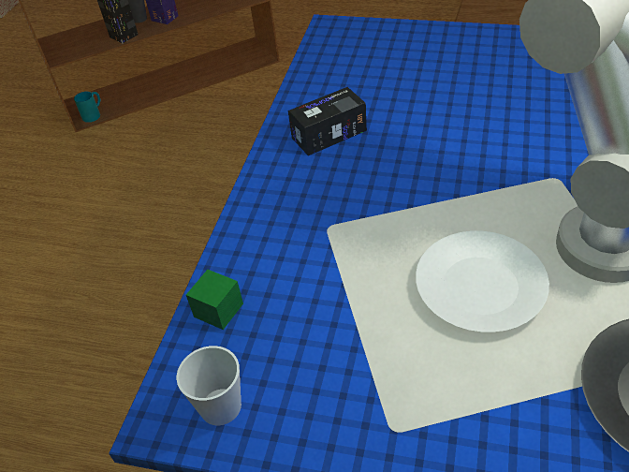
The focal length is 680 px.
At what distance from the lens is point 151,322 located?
1.934m

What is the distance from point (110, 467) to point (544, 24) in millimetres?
1388

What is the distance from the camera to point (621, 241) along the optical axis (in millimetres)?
968

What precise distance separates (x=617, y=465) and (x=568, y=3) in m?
0.555

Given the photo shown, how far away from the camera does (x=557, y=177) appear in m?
1.161

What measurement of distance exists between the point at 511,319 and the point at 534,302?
48 mm

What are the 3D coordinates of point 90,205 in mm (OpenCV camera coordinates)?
(-749, -102, 2298)

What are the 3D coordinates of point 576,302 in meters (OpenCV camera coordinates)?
(0.382, 0.098, 0.976)

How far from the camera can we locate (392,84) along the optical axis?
4.570 feet

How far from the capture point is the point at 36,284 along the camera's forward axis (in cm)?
207.4

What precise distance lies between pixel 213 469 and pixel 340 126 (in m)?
0.659

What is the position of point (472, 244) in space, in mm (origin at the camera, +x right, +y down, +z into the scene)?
(248, 14, 1056)

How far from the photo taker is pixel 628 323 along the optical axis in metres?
0.920

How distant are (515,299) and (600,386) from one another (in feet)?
0.572

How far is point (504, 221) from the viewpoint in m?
1.100

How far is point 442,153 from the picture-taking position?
1.232m

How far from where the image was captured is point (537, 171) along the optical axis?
117.5cm

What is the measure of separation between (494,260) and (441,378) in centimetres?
22.8
